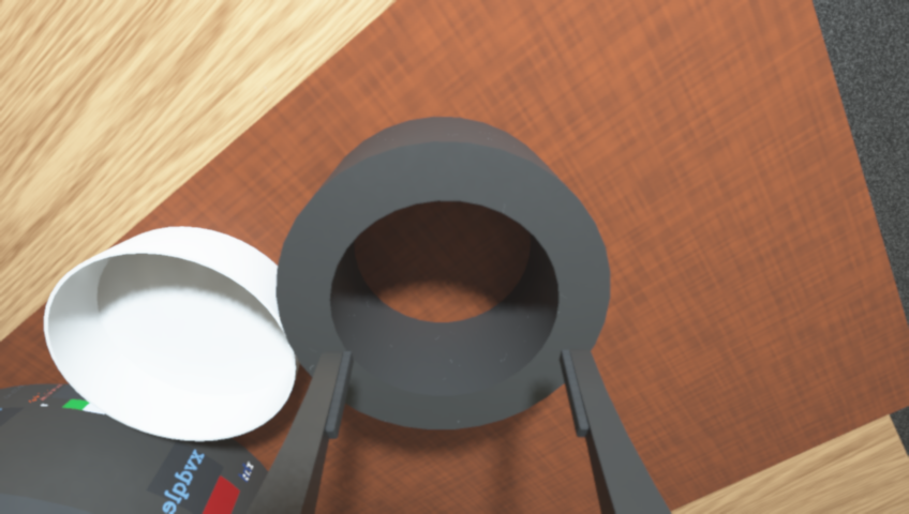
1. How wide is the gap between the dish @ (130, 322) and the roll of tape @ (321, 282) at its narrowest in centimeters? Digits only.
1.1
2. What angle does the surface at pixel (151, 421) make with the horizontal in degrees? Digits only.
87
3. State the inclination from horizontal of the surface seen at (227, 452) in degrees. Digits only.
87
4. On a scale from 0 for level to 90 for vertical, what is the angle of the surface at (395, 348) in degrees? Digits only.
90
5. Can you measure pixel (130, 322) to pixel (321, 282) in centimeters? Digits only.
11.9
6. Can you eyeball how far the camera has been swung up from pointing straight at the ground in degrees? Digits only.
26
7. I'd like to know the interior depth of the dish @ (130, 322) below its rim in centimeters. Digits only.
2.4
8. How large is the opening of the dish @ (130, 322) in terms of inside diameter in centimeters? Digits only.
9.2
